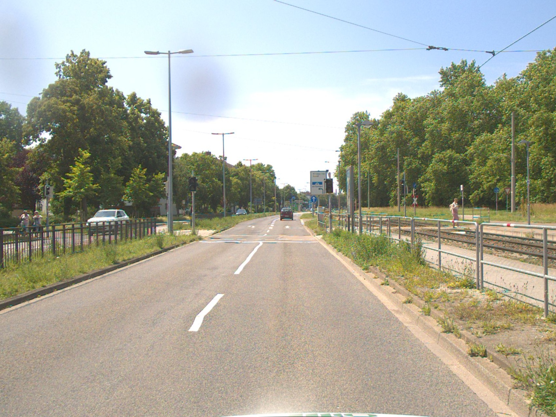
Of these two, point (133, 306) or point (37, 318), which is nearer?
point (37, 318)

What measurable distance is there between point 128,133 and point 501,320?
7134cm

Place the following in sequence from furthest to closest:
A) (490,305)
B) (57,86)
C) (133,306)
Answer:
(57,86)
(133,306)
(490,305)

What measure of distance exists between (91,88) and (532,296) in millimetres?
61661

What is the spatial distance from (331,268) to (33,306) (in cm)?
728

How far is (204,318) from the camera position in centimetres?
762

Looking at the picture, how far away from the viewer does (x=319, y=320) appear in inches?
297

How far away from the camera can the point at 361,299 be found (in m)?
9.24

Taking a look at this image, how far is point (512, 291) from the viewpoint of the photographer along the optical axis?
739 centimetres

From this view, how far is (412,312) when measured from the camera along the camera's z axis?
7761 millimetres

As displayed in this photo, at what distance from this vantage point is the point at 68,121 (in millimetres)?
51847

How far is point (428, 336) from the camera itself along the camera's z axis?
6.60 m

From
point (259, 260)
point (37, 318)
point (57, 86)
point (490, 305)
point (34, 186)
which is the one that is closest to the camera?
point (490, 305)

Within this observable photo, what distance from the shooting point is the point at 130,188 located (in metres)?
63.0

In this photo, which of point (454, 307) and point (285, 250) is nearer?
point (454, 307)

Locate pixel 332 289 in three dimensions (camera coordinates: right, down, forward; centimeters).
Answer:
(102, 145, 1045)

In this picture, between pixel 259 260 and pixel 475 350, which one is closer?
pixel 475 350

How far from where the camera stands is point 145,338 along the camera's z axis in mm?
6580

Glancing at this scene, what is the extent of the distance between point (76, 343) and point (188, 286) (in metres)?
4.70

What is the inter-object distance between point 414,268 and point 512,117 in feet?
224

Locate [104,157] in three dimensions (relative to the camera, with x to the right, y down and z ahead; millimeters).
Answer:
(-18968, -5289, 62441)

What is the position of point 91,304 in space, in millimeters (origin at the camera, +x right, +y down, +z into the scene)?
(-2958, 1450, 9041)

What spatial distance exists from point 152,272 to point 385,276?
5.63 metres
